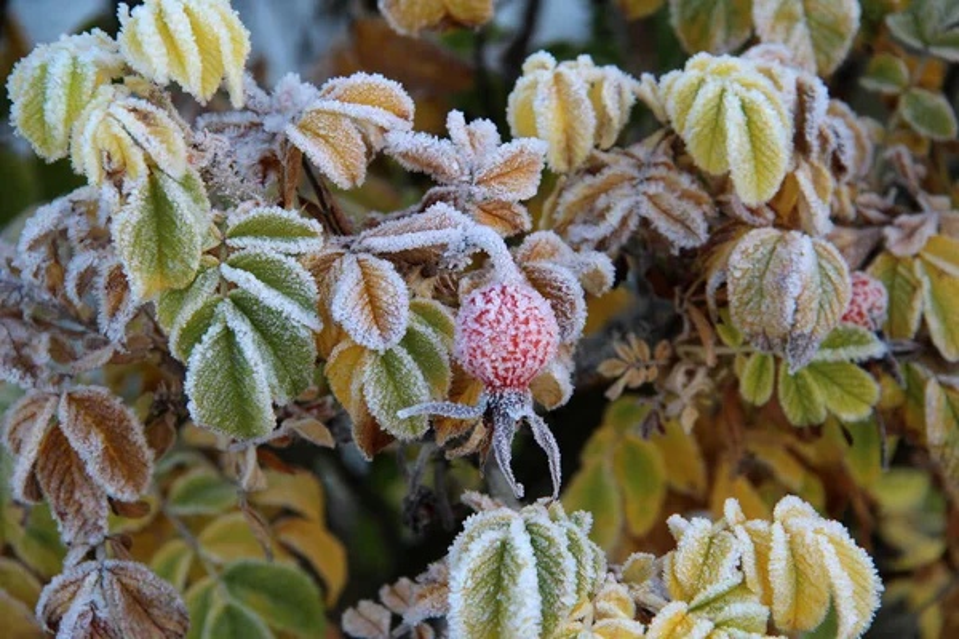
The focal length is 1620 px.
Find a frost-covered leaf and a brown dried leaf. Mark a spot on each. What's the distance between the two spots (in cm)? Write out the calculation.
Frost-covered leaf: pixel (731, 122), depth ≈ 36.1 cm
Brown dried leaf: pixel (107, 441), depth ≈ 36.2 cm
Gap in the image plane ≈ 15.6 cm
Depth gap = 36.2 − 36.1 = 0.1 cm
Distance = √(gap in the image plane² + depth gap²) = √(15.6² + 0.1²) = 15.6 cm
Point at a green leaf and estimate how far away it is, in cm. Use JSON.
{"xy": [162, 232], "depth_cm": 31.8}
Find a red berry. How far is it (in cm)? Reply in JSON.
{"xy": [505, 334], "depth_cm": 31.4}
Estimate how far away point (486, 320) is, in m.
0.32
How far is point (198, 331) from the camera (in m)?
0.33
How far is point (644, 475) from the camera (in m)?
0.47
